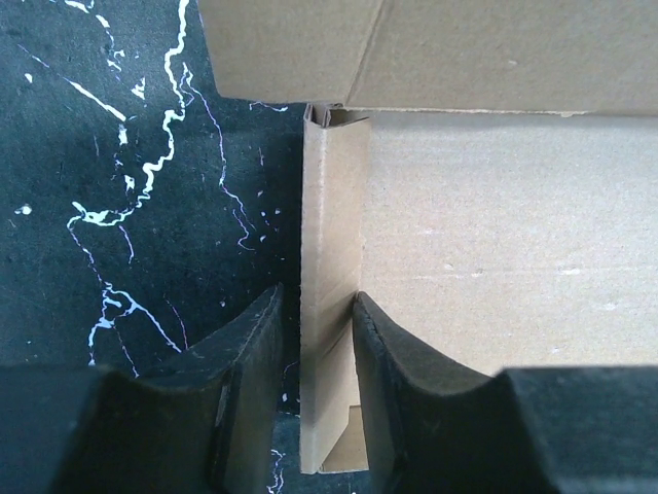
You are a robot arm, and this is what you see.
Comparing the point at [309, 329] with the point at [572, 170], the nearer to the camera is the point at [309, 329].
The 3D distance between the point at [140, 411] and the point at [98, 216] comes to 0.109 m.
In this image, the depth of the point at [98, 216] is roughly 0.132 m.
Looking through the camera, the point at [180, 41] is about 0.124 m away.
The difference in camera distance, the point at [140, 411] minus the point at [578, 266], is -0.118 m.
